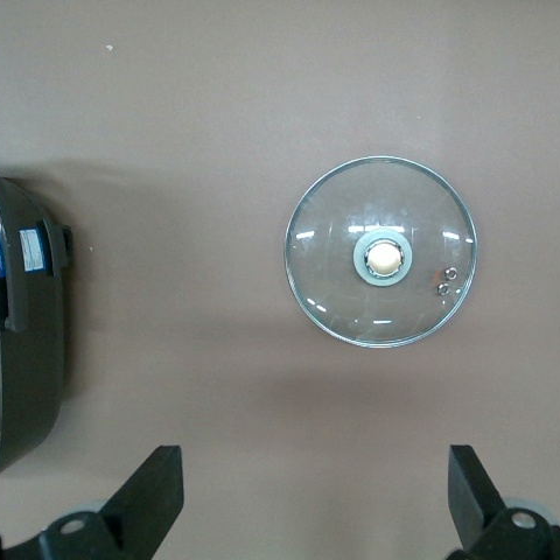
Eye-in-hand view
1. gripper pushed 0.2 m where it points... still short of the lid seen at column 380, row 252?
Yes.
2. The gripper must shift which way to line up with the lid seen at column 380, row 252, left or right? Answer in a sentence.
Aligning the TCP with the lid seen at column 380, row 252 requires a shift to the right.
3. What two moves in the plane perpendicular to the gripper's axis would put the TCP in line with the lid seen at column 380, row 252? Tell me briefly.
Shift 0.050 m to the right and 0.068 m up.
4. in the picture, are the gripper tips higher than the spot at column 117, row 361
No.
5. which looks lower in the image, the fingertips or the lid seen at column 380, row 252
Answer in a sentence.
In the image, the fingertips appear lower than the lid seen at column 380, row 252.
